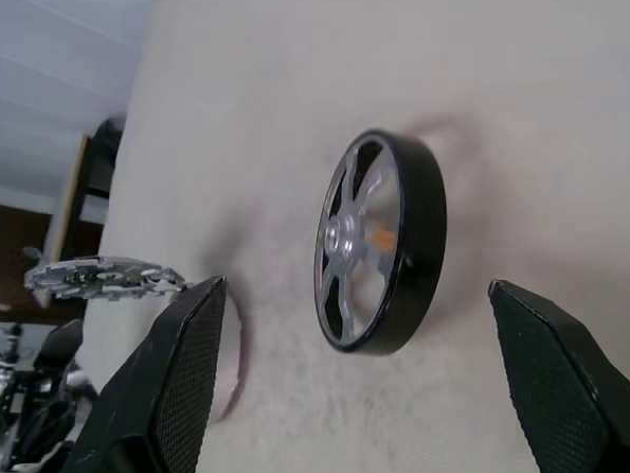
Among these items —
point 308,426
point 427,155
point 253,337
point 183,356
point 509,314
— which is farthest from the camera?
point 253,337

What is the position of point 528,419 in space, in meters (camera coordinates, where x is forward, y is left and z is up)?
(0.085, -0.043, -0.037)

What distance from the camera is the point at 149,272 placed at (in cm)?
27.0

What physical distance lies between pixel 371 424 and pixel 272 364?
8.0 centimetres

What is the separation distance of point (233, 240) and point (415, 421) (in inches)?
7.29

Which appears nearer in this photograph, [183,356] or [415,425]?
[183,356]

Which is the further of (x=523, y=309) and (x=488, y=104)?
(x=488, y=104)

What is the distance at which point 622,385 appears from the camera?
0.068 m

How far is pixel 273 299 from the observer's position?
24.2 cm

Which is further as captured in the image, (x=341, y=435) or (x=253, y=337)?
(x=253, y=337)

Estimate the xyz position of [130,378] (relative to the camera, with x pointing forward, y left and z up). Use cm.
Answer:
(6.9, 3.1, -2.3)

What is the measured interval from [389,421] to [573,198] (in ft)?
0.329

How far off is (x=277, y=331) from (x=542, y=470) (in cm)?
16.4

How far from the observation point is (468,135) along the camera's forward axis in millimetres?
151

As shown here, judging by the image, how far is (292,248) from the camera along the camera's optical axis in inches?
9.29

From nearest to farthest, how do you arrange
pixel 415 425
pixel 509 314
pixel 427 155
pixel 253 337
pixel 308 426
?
pixel 509 314 → pixel 427 155 → pixel 415 425 → pixel 308 426 → pixel 253 337

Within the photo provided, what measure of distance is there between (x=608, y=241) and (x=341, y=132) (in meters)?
0.136

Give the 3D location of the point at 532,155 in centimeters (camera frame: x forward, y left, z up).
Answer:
(12.9, -6.7, 2.5)

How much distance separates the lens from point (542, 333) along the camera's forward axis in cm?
8.0

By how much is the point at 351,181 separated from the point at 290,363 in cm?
11.1

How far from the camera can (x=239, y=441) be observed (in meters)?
0.239

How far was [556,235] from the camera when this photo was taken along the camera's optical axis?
0.119 meters

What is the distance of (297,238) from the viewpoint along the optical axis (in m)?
0.235
